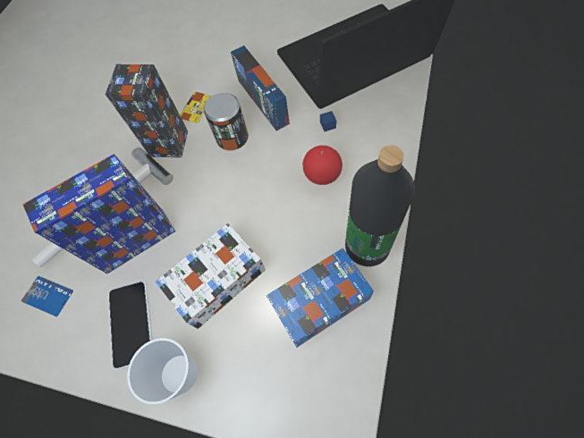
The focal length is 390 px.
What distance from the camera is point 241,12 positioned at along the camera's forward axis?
3.497 ft

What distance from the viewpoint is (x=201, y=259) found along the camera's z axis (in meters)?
0.701

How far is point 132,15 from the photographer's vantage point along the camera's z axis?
1.092 meters

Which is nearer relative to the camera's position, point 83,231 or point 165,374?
point 83,231

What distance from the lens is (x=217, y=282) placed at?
2.235 feet

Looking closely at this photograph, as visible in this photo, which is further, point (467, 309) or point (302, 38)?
point (467, 309)

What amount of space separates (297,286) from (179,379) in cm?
25.6

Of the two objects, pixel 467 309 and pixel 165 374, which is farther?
pixel 467 309

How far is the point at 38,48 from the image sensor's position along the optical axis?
1063mm

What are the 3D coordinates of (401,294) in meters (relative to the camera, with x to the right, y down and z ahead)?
(0.457, 0.317, 1.638)

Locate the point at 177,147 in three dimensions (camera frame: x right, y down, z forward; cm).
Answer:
(-24.7, -15.5, 85.0)

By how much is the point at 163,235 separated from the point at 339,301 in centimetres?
37.4

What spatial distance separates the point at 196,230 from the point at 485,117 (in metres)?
1.755

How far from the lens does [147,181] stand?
859mm

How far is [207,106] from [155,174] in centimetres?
18.6

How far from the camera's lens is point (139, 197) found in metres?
0.660

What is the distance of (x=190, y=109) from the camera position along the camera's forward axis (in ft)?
3.063
